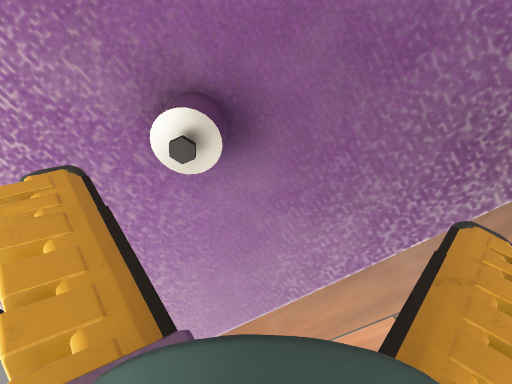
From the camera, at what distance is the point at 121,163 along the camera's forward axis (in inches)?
8.28

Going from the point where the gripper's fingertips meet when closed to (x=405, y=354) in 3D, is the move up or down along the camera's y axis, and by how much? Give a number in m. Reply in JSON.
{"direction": "down", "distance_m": 0.018}

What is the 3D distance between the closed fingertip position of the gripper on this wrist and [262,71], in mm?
97

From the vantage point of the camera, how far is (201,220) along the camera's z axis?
0.23 m

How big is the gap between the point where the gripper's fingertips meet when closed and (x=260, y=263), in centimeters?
13.8

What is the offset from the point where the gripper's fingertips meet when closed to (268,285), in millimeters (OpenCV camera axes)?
(5, 57, 144)

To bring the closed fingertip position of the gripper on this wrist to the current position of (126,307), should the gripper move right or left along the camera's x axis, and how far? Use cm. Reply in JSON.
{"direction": "left", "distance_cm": 2.8}

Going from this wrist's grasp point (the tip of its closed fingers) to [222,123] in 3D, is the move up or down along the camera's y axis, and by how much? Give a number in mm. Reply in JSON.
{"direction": "up", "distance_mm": 49}

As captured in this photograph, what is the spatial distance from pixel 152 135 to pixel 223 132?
35 mm

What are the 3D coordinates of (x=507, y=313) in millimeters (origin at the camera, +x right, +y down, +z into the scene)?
(59, 28, 81)

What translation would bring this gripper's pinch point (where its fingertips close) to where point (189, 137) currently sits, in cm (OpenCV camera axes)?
(-3.7, -4.0, 5.4)

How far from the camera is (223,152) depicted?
0.670 ft

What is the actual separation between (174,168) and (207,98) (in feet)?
0.13

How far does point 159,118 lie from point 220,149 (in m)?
0.03

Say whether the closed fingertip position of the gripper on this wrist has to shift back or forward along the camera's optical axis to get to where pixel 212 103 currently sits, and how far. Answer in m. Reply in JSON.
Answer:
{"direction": "forward", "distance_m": 0.064}

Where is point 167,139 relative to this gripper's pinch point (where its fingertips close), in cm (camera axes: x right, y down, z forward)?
(-4.8, -3.9, 5.5)

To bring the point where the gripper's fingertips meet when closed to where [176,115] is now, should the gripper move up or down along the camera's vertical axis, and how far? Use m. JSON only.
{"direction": "up", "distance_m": 0.050}

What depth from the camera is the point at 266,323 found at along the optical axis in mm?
316

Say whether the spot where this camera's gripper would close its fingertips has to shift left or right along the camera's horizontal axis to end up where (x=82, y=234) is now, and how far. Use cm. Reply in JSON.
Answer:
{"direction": "left", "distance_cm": 4.3}

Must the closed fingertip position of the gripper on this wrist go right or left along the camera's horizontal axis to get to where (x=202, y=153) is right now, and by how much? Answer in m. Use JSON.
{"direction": "left", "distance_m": 0.031}
